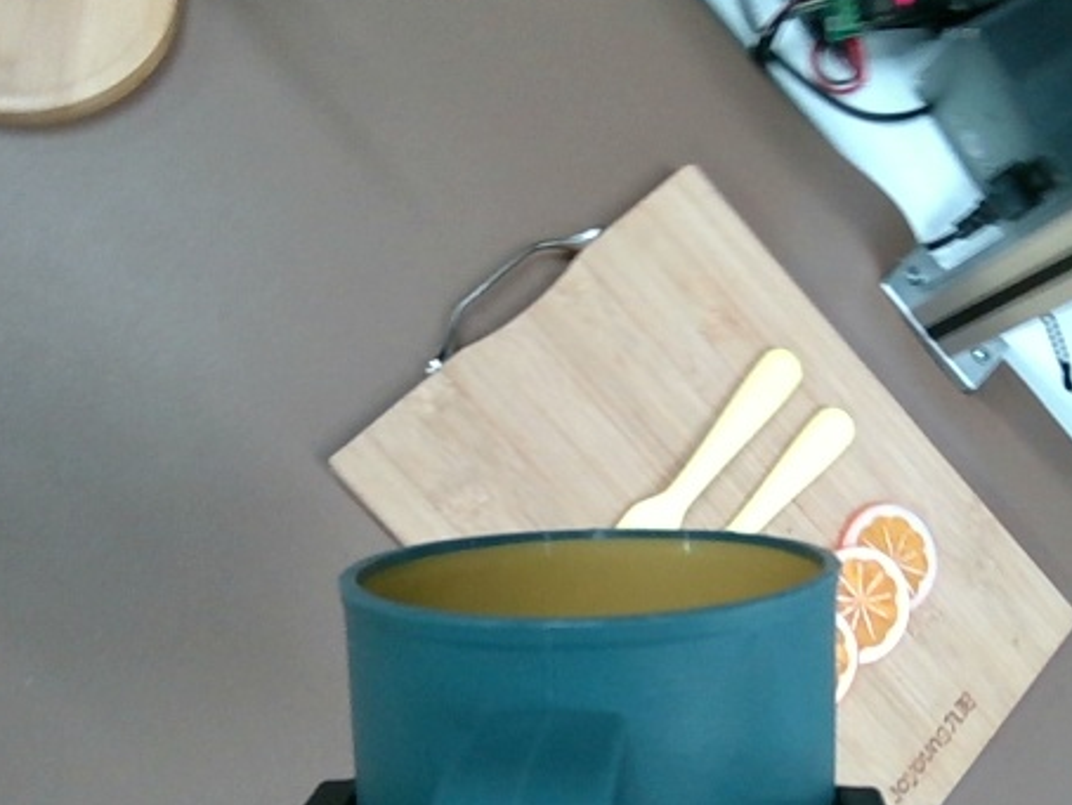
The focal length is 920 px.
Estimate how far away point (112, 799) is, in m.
0.365
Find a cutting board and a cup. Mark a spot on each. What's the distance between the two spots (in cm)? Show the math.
Cutting board: pixel (567, 416), depth ≈ 43.2 cm
Cup: pixel (593, 711), depth ≈ 10.8 cm
Difference across the image ≈ 7.4 cm
Depth difference = 43.2 - 10.8 = 32.4 cm
Straight-line distance = sqrt(difference across the image^2 + depth difference^2) = sqrt(7.4^2 + 32.4^2) = 33.2 cm
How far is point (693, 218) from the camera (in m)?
0.469
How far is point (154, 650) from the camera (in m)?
0.378
